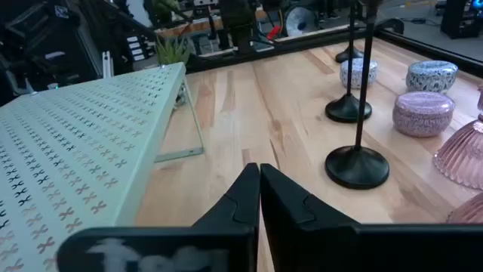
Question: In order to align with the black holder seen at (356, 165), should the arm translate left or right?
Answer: Right, judging by the image.

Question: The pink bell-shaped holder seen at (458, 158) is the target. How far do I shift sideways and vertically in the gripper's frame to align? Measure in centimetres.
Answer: Move 20.8 centimetres right and 5.3 centimetres down.

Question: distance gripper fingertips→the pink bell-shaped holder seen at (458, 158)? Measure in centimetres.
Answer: approx 24.8 centimetres

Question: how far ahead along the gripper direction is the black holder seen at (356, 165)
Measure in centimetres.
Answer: 14.7 centimetres.

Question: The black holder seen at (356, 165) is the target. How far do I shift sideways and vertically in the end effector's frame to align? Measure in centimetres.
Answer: Go 11.8 centimetres right and 7.3 centimetres down.

